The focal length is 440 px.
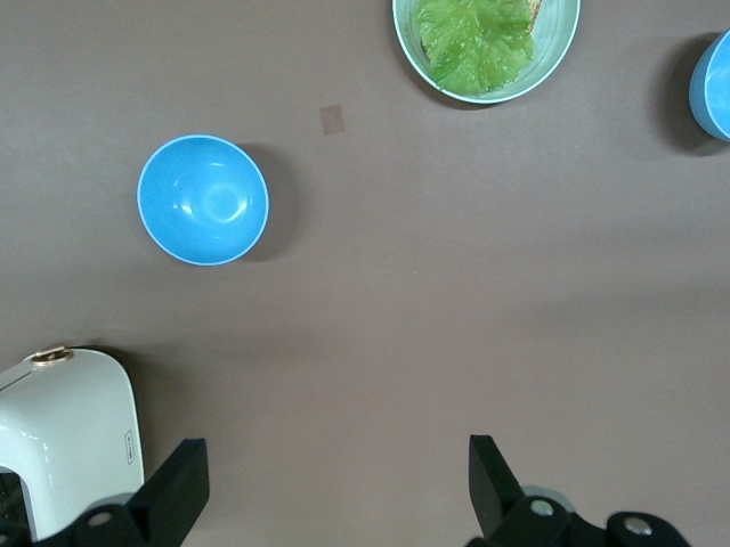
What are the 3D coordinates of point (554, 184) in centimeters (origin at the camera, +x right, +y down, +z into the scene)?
(22.0, -11.1, 52.0)

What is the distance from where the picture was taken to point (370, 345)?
0.547 m

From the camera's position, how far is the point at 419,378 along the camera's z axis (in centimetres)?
55.8

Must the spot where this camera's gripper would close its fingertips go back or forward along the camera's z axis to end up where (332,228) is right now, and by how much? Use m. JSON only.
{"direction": "forward", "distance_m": 0.353}

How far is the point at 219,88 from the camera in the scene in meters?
0.483

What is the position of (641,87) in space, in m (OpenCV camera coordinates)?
(0.314, -0.220, 0.503)

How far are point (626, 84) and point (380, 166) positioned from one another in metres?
0.298

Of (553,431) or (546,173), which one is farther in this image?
(553,431)

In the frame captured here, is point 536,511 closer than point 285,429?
Yes

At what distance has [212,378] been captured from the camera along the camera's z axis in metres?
0.546

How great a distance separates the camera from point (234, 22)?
47.0cm

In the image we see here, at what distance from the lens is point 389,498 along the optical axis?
0.590m

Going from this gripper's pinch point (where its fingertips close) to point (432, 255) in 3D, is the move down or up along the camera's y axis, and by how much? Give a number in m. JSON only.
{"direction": "up", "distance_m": 0.089}

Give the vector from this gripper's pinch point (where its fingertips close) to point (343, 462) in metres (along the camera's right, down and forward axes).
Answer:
(-0.022, 0.178, 0.412)

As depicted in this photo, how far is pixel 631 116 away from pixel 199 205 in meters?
0.507

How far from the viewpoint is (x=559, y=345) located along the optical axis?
55.9 cm

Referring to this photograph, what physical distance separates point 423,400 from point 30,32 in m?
0.603

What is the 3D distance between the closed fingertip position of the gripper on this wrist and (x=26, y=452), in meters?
0.384

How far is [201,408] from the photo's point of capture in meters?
0.553

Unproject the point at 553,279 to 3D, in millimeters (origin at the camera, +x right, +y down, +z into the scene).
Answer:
(228, 2, 542)

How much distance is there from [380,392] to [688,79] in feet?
1.696

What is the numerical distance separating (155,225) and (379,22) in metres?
0.324

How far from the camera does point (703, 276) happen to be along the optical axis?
0.550 metres

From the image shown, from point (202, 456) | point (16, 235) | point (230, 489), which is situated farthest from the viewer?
point (230, 489)

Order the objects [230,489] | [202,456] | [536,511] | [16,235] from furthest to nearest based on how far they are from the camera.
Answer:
1. [230,489]
2. [16,235]
3. [202,456]
4. [536,511]

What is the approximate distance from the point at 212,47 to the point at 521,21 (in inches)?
12.76

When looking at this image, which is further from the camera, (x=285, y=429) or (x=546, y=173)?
(x=285, y=429)
